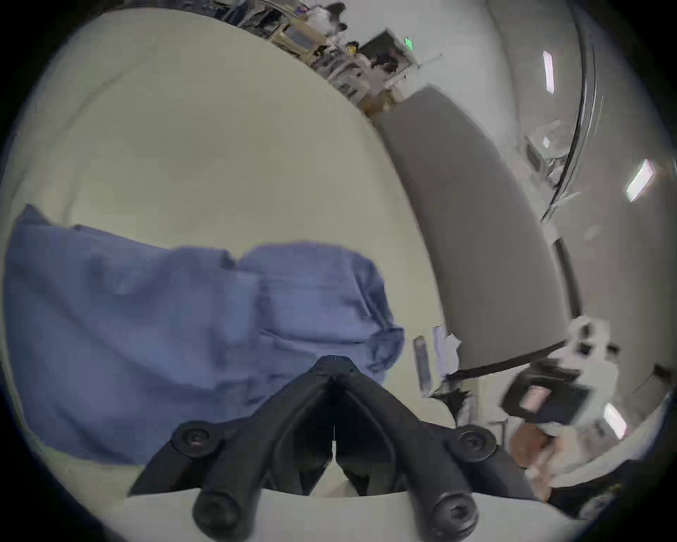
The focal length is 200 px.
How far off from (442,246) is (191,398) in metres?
0.830

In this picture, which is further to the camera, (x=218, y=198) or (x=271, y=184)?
(x=271, y=184)

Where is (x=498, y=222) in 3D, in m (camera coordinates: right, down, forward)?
(0.587, -0.182, 0.571)

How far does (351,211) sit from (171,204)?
322mm

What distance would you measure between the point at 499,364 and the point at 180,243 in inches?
34.25

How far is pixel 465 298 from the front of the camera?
0.642 meters

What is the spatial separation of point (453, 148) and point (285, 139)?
2.600ft

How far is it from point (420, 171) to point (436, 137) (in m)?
0.216

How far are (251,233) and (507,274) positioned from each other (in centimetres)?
76.7

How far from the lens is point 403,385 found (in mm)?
339

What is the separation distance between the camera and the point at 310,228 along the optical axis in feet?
0.920

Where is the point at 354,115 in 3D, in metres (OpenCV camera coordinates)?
(0.079, -0.796, 0.822)

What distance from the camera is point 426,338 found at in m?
0.493

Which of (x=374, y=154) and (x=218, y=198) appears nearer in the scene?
(x=218, y=198)

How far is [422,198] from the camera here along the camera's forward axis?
793 millimetres

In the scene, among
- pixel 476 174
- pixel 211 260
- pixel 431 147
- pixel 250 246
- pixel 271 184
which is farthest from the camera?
pixel 431 147

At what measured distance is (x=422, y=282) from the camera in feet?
1.979

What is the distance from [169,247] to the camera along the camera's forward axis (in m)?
0.129

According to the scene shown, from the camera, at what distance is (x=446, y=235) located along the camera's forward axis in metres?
0.712

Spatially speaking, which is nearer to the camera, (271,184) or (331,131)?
(271,184)

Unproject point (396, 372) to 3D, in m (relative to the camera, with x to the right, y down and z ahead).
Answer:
(0.107, 0.186, 0.334)

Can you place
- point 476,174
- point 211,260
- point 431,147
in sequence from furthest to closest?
point 431,147 > point 476,174 > point 211,260

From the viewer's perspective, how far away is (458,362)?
1.997 feet
